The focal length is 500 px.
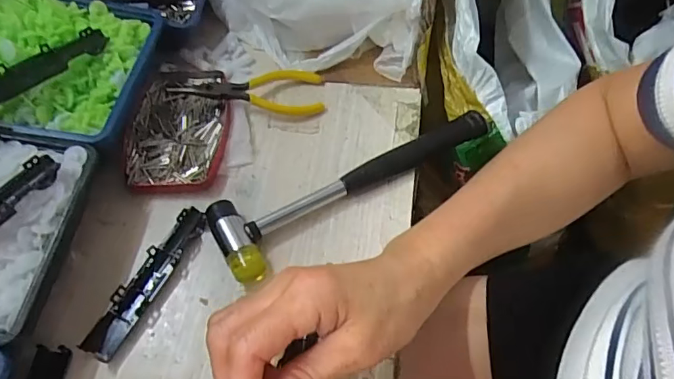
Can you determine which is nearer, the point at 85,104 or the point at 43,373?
the point at 43,373

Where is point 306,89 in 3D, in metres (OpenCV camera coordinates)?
(-0.027, -0.088, 0.436)

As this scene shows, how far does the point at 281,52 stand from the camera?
1.490 feet

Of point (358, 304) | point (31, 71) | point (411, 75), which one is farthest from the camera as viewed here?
point (411, 75)

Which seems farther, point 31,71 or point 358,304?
point 31,71

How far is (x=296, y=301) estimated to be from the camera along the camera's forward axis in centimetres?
21.8

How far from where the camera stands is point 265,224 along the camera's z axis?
0.360m

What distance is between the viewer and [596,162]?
1.043ft

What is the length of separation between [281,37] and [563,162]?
0.267 m

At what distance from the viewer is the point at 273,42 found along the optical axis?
45.3cm

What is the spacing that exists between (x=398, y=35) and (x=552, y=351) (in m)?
0.305

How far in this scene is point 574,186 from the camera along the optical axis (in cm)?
32.0

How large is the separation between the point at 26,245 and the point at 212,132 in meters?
0.163

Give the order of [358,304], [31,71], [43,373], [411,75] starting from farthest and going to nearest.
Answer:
1. [411,75]
2. [31,71]
3. [43,373]
4. [358,304]

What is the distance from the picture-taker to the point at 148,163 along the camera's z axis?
0.400 metres

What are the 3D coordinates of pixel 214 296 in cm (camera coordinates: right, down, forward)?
(-8.7, 7.5, 34.7)

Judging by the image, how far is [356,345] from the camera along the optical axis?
0.222m

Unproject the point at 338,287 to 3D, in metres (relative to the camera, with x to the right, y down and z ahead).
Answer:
(0.001, 0.044, 0.225)

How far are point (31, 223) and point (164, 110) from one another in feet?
0.500

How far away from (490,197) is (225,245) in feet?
0.587

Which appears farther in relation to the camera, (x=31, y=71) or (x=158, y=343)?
(x=31, y=71)

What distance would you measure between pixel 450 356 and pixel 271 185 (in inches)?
9.04

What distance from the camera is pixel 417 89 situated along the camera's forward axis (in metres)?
0.438
